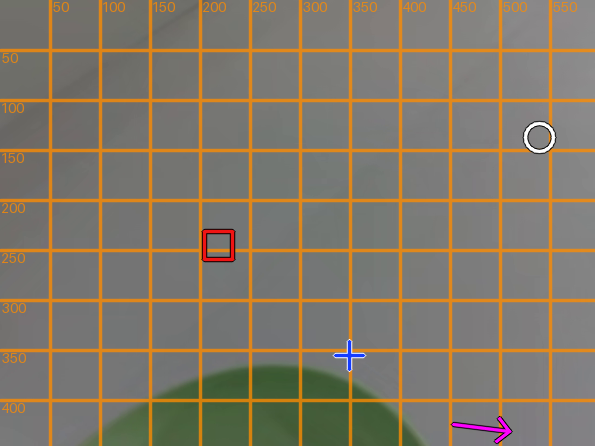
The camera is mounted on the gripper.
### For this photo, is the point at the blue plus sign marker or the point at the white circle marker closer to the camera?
The point at the blue plus sign marker is closest.

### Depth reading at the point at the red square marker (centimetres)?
Roughly 53.6 cm.

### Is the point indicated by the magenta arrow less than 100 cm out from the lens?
Yes

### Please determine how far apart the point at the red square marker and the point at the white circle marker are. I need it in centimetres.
Around 35.2 cm.

